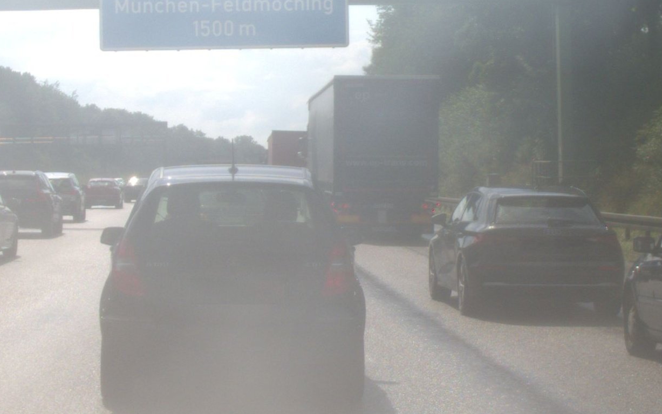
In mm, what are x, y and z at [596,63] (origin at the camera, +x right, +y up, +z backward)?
(9846, 5279, -68955)

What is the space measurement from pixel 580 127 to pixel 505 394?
157 feet

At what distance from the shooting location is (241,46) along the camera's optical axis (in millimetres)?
59400

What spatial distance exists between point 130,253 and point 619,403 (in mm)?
3482

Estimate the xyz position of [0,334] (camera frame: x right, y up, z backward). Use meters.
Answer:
(-3.12, -1.20, -17.36)

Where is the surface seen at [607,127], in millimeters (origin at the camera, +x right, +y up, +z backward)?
(10242, 2915, -68932)

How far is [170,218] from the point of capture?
11.6m

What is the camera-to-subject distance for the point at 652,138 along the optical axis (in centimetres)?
5695

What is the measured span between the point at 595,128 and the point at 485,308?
51372 mm

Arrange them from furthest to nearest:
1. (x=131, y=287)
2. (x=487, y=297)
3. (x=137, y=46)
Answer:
(x=137, y=46)
(x=487, y=297)
(x=131, y=287)

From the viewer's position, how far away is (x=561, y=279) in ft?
63.9

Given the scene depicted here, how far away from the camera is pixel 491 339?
17483mm

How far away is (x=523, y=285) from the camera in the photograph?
19514 millimetres

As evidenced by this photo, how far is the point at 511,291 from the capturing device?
64.0ft

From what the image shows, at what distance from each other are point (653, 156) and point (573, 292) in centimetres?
4179

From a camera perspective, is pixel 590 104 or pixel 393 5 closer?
pixel 393 5

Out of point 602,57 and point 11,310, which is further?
point 602,57

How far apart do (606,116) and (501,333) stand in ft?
173

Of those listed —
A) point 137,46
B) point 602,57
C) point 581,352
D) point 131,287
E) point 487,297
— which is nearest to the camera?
point 131,287

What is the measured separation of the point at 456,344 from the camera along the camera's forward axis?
16.7 meters

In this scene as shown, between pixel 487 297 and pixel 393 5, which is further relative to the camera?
pixel 393 5

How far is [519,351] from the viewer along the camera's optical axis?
16.3 meters

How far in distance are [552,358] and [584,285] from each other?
4.09 metres
